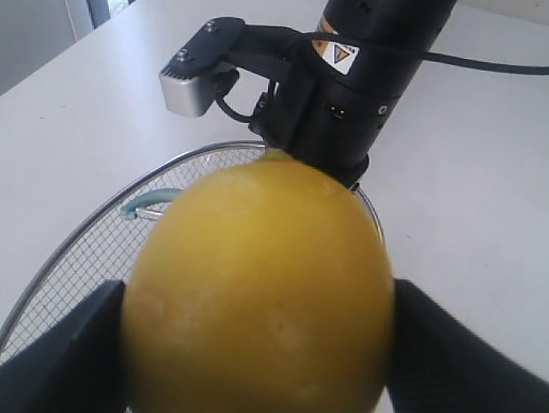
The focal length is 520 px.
Question: Estimate the camera's range to the lemon seen at (256, 302). Reply in plain English.
Answer: Looks like 8.8 centimeters.

Question: need distance the lemon seen at (256, 302) to the spot at pixel (173, 4)
Reply in plain English.
Answer: Estimated: 70.6 centimeters.

Question: Looking at this photo, what's the depth of the spot at pixel (414, 105)? Reply in plain English.
Answer: I'd say 58.3 centimeters.

Question: What's the distance from my viewpoint to the spot at pixel (142, 8)? Reply in plain English.
Answer: I'd say 70.8 centimeters.

Question: What is the true 3D distance from the spot at pixel (538, 162) to the spot at pixel (142, 8)? Reply in plain English.
Answer: Roughly 52.7 centimeters in a straight line.

Question: How far into the scene is the spot at pixel (538, 162), counting from the camera? Reply in plain English.
Answer: About 52.5 centimeters from the camera.

